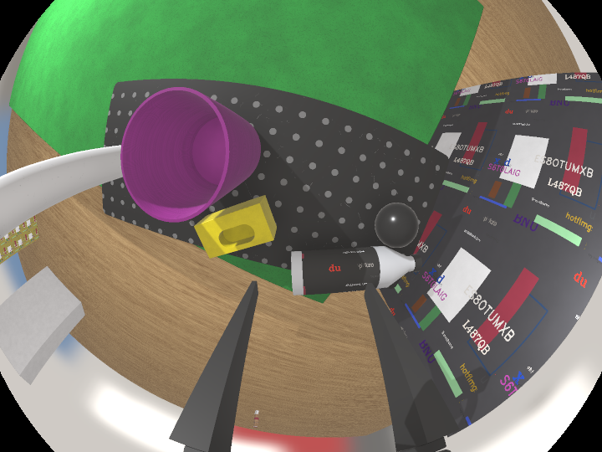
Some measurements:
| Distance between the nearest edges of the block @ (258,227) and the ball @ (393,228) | 14.4cm |
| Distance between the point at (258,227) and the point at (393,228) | 17.7cm |
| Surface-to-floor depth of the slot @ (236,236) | 1.9cm |
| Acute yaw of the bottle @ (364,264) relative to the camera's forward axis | 89° |
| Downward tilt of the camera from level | 69° |
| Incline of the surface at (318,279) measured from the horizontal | 15° |
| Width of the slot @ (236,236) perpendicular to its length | 2.7cm |
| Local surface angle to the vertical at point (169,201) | 0° |
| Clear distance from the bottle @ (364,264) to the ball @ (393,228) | 0.5cm |
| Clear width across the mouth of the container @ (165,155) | 10.6cm |
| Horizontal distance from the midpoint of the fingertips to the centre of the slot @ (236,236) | 9.3cm |
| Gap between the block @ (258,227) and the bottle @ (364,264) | 3.6cm |
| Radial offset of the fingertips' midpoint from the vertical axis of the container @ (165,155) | 15.2cm |
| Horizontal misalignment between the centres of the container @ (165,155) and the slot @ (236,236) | 11.5cm |
